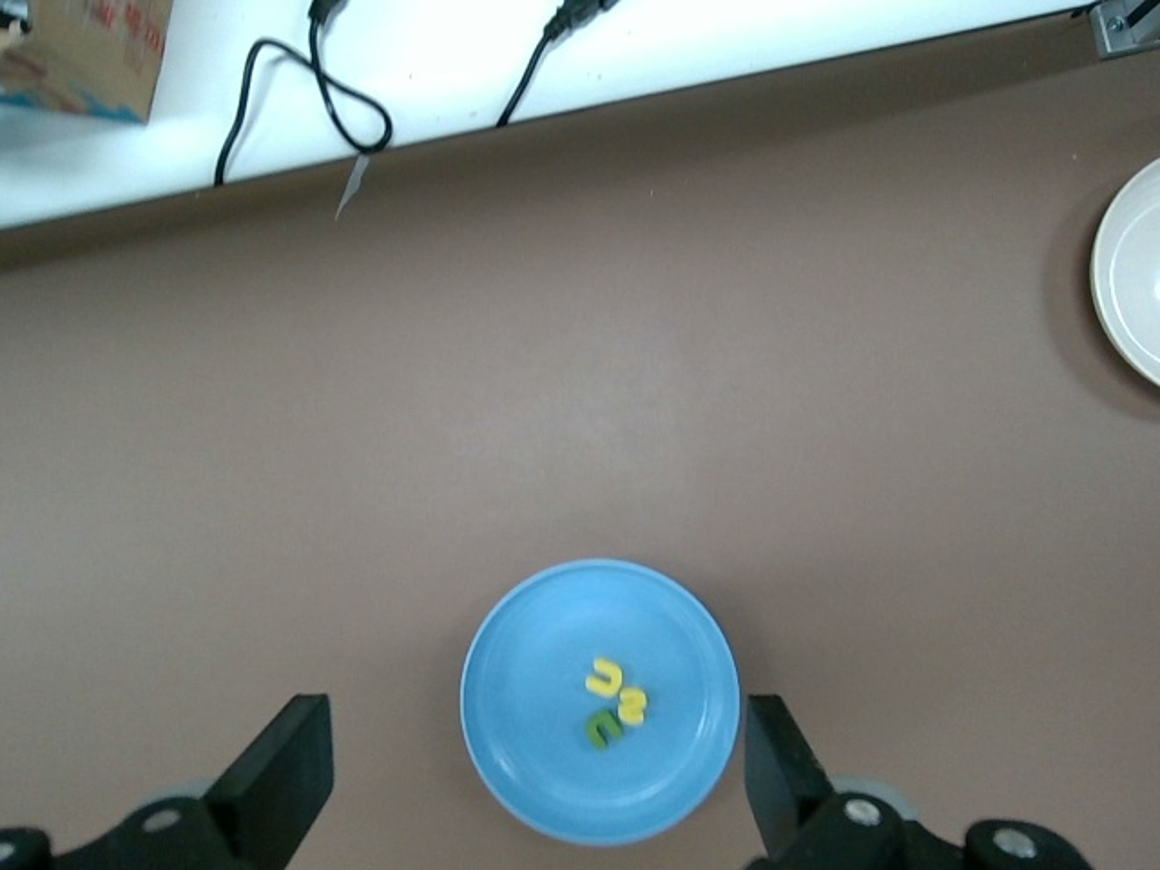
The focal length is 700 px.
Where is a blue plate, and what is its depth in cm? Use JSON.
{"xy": [577, 615], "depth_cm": 51.7}
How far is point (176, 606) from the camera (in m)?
0.528
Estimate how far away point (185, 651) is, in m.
0.526
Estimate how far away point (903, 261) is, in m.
0.535
